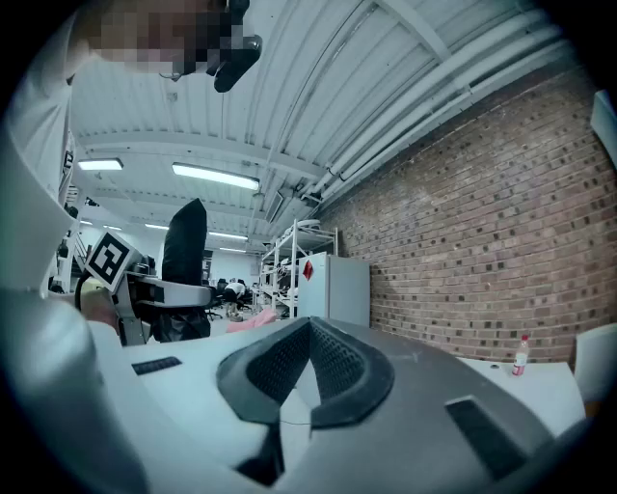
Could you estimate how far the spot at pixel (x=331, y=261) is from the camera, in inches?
Roughly 46.1 in.
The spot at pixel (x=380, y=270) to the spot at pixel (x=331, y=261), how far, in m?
Somewhere around 0.549 m.
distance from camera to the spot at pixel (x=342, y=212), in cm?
The depth is 202.5 cm.
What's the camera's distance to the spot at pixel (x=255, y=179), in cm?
The spot at pixel (x=255, y=179) sits about 176.4 cm away.
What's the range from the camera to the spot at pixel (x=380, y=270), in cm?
133.2 cm from the camera.
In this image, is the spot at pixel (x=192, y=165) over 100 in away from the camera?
no
